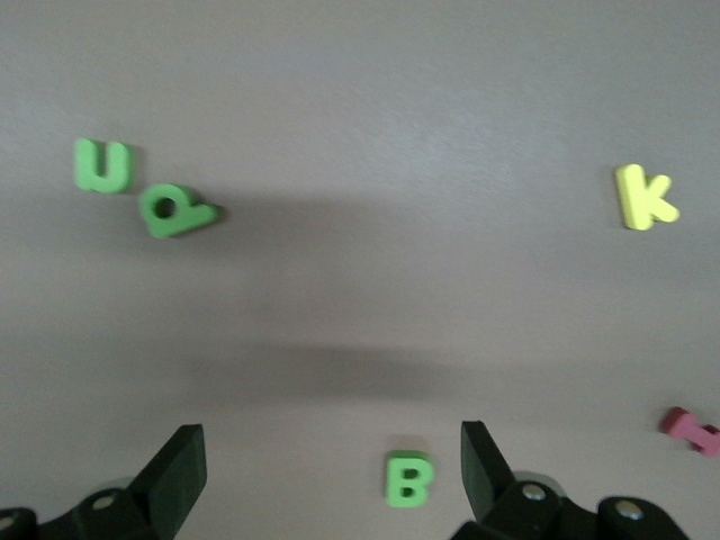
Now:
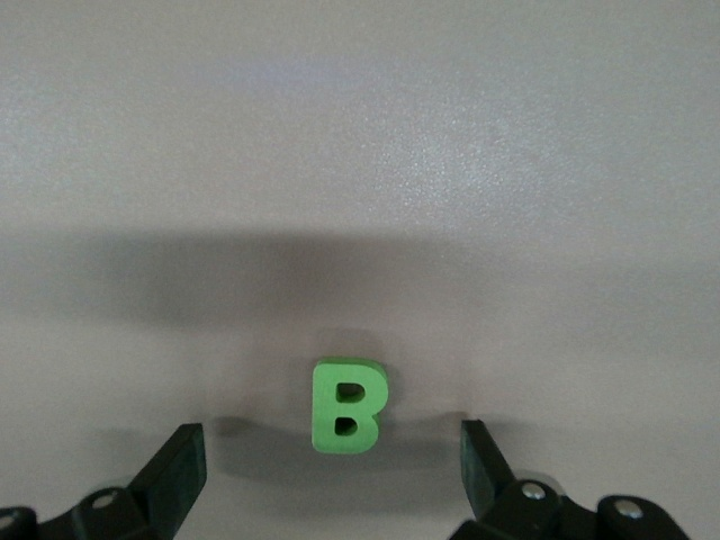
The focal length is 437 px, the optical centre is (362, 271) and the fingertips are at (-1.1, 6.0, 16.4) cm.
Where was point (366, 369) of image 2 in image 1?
[420, 461]
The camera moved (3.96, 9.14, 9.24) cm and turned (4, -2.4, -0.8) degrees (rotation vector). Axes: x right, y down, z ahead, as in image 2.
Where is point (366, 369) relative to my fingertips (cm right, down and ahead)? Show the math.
Match in image 1: (420, 461)
Lens distortion: small
Without the rotation = (420, 461) rotated by (-4, 2.4, 0.8) degrees = (438, 501)
Shift in y = 501 - 369 = 132 px
Pixels from centre = 501 - 271 = 230 px
Depth = (focal length * move down - pixels from centre * move ahead) / shift = (437 * 9.14 - 230 * 9.24) / 132 = (3994.18 - 2125.2) / 132 = 1868.98 / 132 = 14.2 cm
Right of the camera = (x - centre x) * depth / focal length = (366 - 362) * 14.2 / 437 = 0.1 cm
Down from the camera = (y - centre y) * depth / focal length = (369 - 271) * 14.2 / 437 = 3.2 cm
Offset = (right, down, depth) - fingertips = (0.1, 3.2, 14.2) - (-1.1, 6.0, 16.4) = (1.2, -2.8, -2.2) cm
Between the fingers? no
